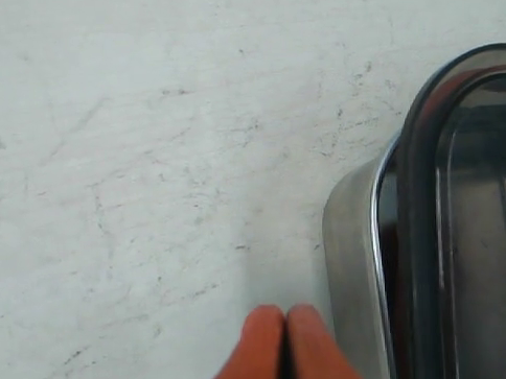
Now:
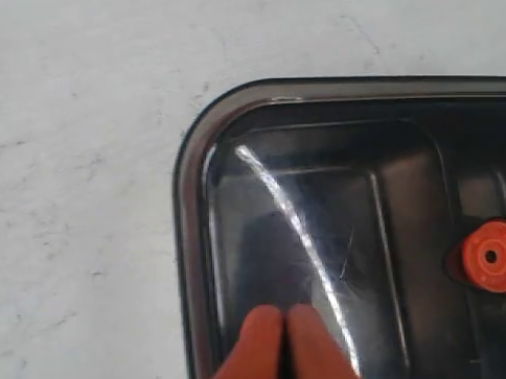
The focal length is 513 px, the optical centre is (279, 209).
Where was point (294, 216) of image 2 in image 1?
moved
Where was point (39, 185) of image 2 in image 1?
[196, 141]
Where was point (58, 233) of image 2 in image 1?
[208, 196]
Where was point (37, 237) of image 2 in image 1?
[187, 197]
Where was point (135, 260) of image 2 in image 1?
[279, 239]
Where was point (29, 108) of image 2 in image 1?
[197, 57]
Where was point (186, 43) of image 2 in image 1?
[355, 17]
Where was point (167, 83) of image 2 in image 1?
[332, 56]
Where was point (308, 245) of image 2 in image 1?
moved
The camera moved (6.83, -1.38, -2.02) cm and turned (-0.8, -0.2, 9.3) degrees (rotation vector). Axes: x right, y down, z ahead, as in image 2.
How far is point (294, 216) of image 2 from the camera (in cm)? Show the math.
In image 1: it moved, so can't triangulate
Depth ≈ 25.9 cm
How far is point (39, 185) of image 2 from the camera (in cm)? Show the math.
In image 1: (196, 141)
Lens distortion: small
With the camera's turn undone = (196, 141) rotated by (0.8, 0.2, -9.3) degrees = (187, 148)
Shift in x = 187 - 39 = 148 px
Pixels from centre = 187 - 279 = -92 px
Depth = (focal length * move right - pixels from centre * move ahead) / shift = (513 * 6.83 - (-92) * (-2.02)) / 148 = (3503.79 - 185.84) / 148 = 3317.95 / 148 = 22.4 cm
